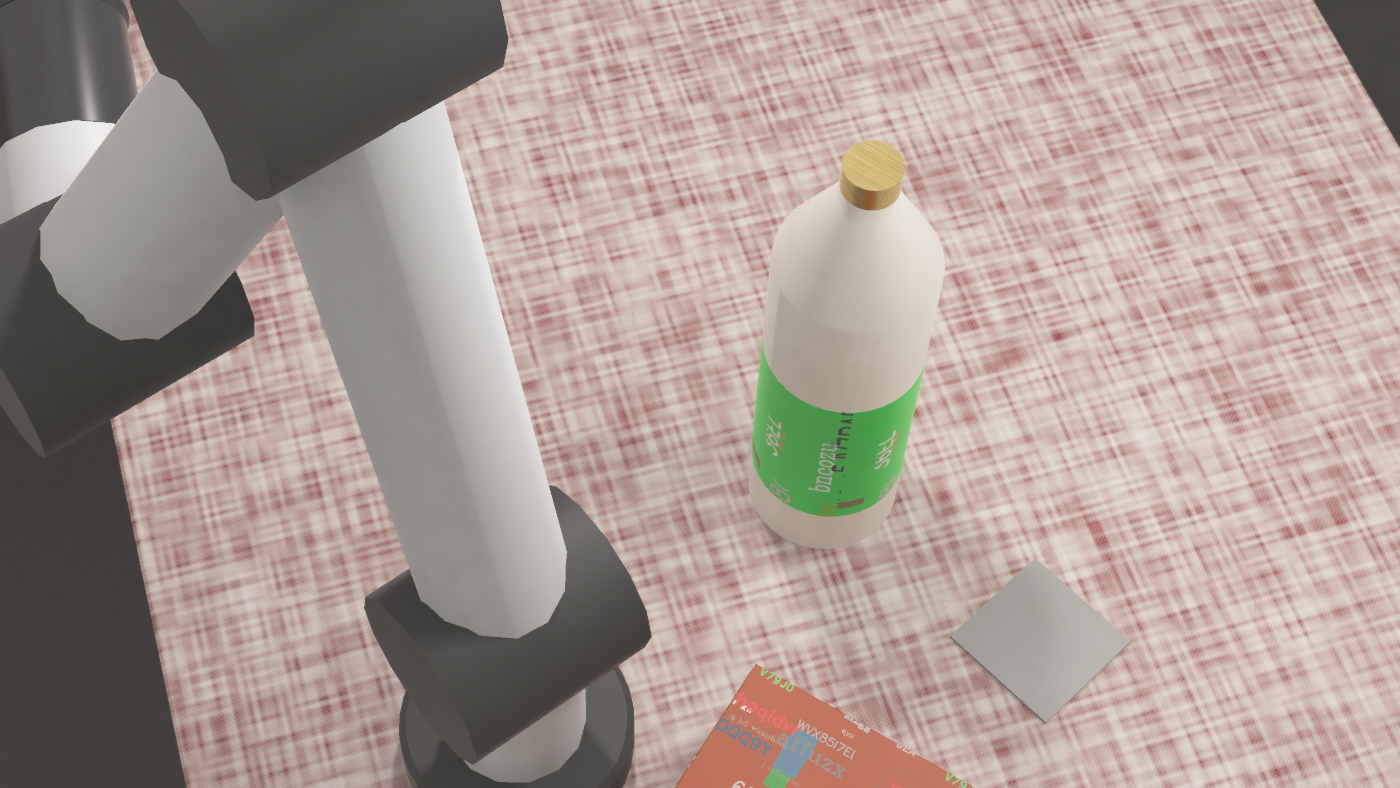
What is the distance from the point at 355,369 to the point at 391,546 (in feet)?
1.255

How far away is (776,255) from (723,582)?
0.808ft

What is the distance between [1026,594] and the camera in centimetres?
130.0

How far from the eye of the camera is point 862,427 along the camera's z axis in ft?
3.925

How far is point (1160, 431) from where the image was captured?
136.3cm

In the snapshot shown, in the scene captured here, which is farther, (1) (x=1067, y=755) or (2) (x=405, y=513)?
(1) (x=1067, y=755)

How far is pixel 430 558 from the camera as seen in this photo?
3.359ft

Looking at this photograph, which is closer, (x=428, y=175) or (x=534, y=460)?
(x=428, y=175)

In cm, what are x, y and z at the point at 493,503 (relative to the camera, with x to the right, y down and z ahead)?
(-9.2, 4.9, 100.0)

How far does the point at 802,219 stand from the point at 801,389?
0.335 ft

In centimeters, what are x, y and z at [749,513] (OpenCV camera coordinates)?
(2.9, 7.0, 132.4)

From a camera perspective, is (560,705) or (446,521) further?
(560,705)

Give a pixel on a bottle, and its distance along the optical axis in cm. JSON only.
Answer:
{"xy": [843, 353], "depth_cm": 113.3}

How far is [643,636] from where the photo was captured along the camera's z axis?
110.7 centimetres

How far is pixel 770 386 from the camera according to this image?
3.954 ft

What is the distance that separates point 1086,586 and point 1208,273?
0.795 feet

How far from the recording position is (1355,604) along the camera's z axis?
4.285ft

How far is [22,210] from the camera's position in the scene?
96.8 centimetres
